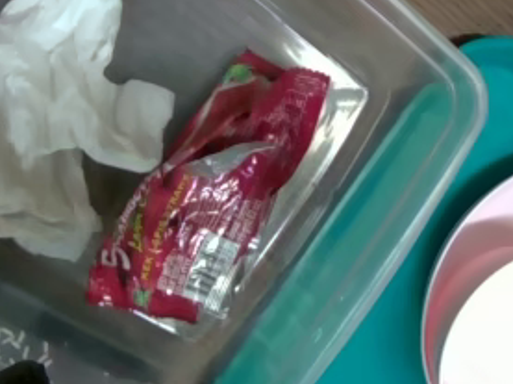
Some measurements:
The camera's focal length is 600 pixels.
The location of the shiny red snack wrapper located at [178, 245]: how do I move the white napkin located at [30, 104] there, using the camera's left/right, up/down and forward/back? [centimetres] Positive means left and up and forward. Format: JSON
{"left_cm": -5.7, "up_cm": -5.8, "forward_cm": 1.3}
Is the shiny red snack wrapper too big across to fit between gripper fingers set to 2 centimetres? Format: JSON
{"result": true}
